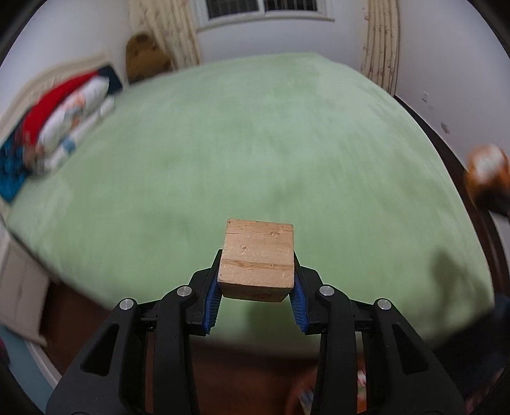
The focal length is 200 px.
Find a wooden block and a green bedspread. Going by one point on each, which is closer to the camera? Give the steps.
Wooden block: pixel (257, 257), depth ~ 9.2 cm
Green bedspread: pixel (296, 140), depth ~ 33.9 cm
Comparison: 9.2 < 33.9
Answer: wooden block
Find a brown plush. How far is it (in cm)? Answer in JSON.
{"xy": [146, 61], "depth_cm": 145.6}
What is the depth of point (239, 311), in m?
0.174
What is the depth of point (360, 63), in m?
1.552
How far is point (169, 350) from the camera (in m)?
0.045
